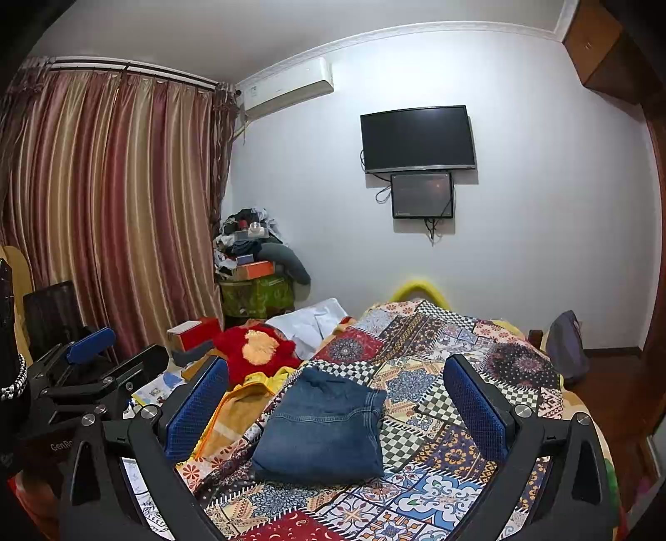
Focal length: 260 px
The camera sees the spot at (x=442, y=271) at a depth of 1.64 meters.
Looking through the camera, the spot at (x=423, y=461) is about 0.36 meters away.
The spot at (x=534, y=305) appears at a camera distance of 1.37 meters.
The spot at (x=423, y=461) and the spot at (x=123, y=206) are 2.02 meters apart.
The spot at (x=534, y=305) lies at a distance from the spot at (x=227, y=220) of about 2.57 meters.
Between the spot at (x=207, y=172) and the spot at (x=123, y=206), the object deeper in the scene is the spot at (x=207, y=172).
